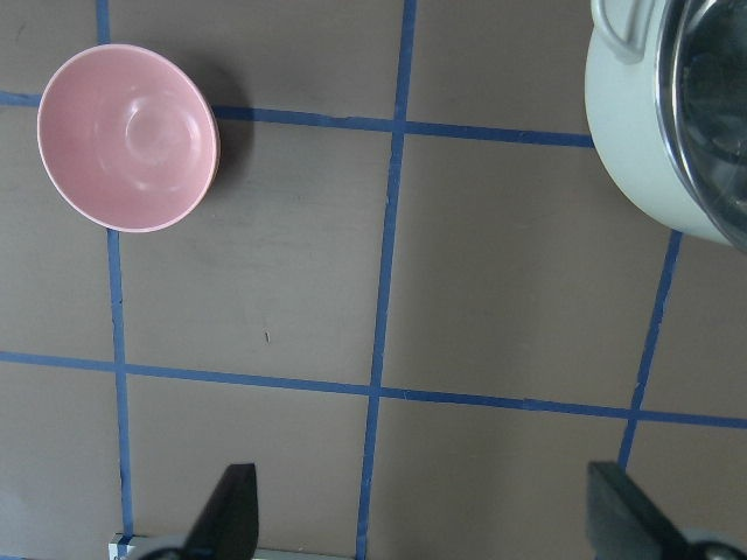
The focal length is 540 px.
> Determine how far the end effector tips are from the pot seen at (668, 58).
27.6 cm
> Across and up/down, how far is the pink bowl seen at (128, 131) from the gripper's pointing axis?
21.2 cm left, 14.9 cm up
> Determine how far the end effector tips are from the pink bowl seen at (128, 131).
38.9 cm
